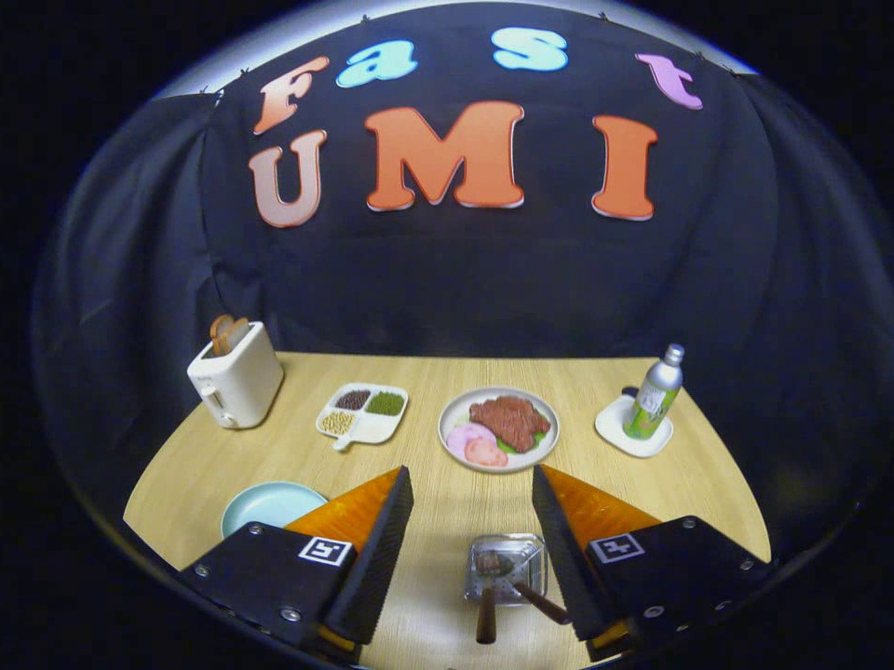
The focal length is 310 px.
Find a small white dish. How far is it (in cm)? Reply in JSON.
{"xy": [611, 417], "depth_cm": 49.0}
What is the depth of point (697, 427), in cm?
43.4
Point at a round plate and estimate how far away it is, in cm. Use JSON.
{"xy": [453, 415], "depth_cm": 53.8}
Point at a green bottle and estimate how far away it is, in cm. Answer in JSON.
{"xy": [665, 378], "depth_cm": 35.5}
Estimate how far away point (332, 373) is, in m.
0.697
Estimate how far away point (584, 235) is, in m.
0.578
